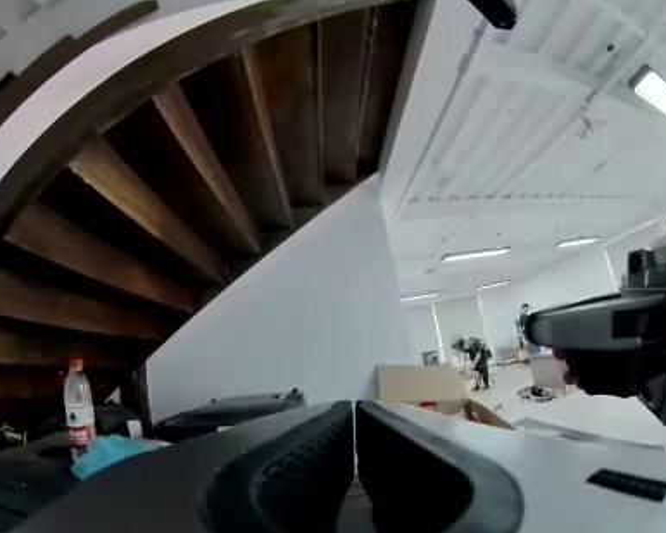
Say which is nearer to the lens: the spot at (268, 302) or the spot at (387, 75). spot at (387, 75)
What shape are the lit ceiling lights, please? Long and rectangular.
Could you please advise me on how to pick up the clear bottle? Grip its middle gently, keeping it upright.
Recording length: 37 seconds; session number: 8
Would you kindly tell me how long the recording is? The recording is 37 seconds long.
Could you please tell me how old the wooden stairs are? Sorry, I can't tell from the photo.
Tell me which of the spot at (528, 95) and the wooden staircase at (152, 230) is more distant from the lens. spot at (528, 95)
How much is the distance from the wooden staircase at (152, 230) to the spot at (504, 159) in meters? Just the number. 2.60
